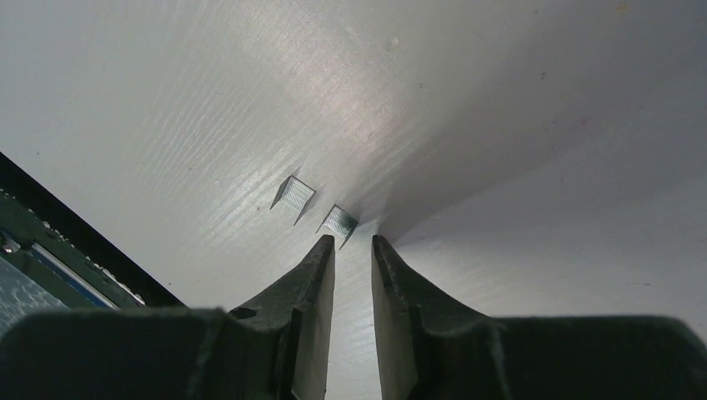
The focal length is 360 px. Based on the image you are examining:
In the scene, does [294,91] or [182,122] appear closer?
[294,91]

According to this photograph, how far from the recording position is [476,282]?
0.143 meters

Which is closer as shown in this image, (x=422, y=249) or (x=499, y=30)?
(x=499, y=30)

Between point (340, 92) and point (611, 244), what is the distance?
0.100 meters

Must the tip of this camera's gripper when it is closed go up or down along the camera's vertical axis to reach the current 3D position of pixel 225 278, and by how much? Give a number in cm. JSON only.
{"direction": "down", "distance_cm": 3.0}

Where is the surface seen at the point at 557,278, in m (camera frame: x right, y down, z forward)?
(0.072, 0.028, 0.128)

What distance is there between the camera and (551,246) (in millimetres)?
121

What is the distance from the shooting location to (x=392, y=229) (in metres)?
0.143

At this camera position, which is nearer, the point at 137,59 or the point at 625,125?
the point at 625,125

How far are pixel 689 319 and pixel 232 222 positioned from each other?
0.185 meters

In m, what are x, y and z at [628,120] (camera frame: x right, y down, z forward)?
(0.071, -0.021, 0.092)

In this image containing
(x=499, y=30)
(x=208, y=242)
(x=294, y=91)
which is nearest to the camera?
(x=499, y=30)

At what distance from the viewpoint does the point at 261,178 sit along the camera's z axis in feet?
0.506

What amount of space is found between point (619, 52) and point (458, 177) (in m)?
0.053

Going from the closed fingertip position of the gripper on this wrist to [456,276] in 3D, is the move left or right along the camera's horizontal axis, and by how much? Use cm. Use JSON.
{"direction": "right", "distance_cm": 4.2}

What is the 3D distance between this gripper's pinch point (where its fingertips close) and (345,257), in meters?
0.016

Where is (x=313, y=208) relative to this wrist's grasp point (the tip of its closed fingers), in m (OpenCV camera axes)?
(-0.016, -0.014, 0.003)

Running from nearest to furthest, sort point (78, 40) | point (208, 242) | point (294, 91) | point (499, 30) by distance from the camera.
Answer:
point (499, 30) < point (294, 91) < point (78, 40) < point (208, 242)

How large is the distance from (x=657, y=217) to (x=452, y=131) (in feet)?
0.211

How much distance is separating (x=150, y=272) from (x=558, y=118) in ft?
0.838

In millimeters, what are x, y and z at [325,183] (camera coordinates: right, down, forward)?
(-12, -7, 143)

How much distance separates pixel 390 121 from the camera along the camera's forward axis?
117 mm

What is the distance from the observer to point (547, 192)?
0.365 feet

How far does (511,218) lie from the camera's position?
0.121 metres

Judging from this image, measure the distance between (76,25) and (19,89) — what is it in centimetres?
7.1

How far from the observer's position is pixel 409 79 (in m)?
0.107

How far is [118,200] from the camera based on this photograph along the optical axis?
8.11 inches
